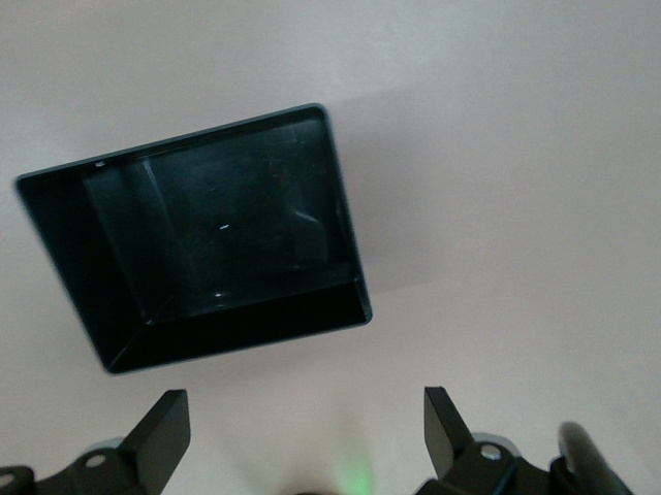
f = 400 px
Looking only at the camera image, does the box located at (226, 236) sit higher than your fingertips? Yes.
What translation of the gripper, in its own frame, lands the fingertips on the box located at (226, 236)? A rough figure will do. Left 12 cm, up 4 cm, forward 35 cm.
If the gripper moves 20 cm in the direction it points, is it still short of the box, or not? Yes.
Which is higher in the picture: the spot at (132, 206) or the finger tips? The spot at (132, 206).
